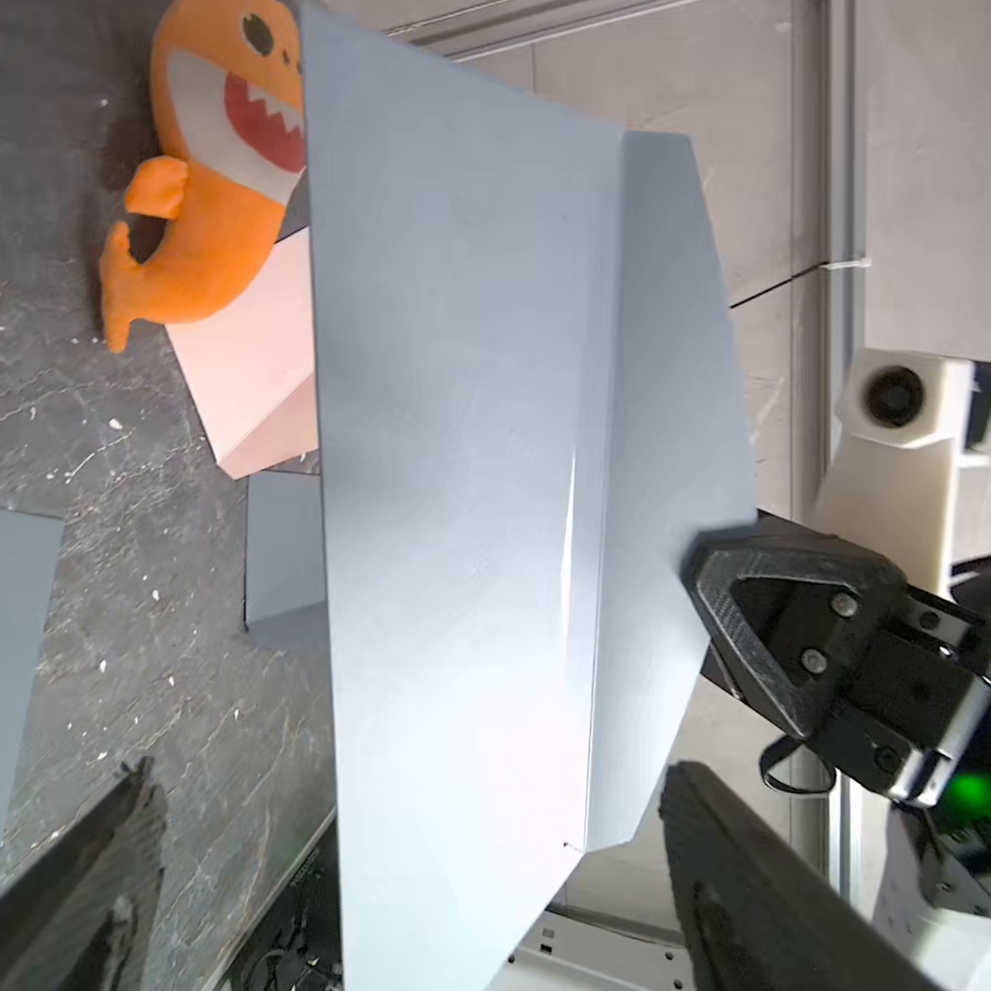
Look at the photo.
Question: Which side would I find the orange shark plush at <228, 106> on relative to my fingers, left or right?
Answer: Relative to the end effector, the orange shark plush at <228, 106> falls on the left.

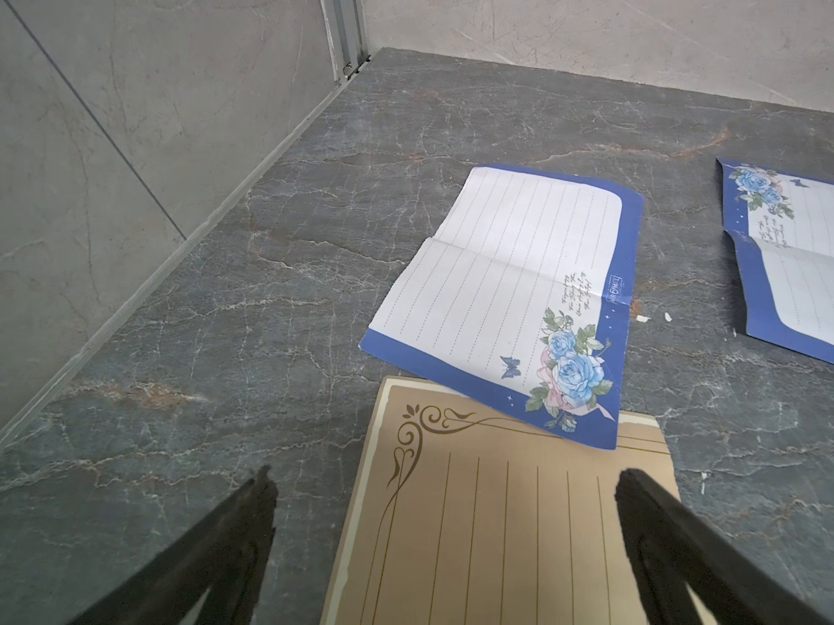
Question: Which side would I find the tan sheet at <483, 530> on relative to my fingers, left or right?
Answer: Relative to the end effector, the tan sheet at <483, 530> falls on the right.

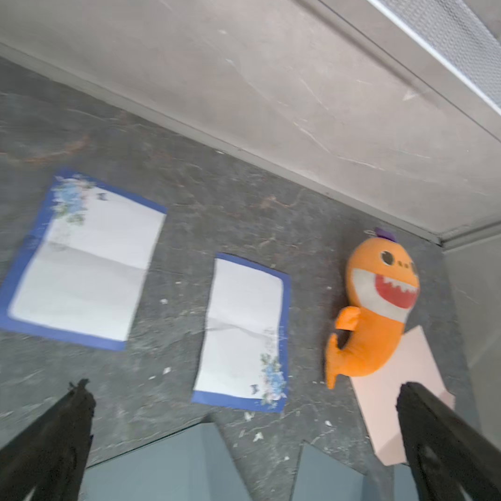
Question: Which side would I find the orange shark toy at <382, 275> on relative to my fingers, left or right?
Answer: Relative to the end effector, the orange shark toy at <382, 275> falls on the right.

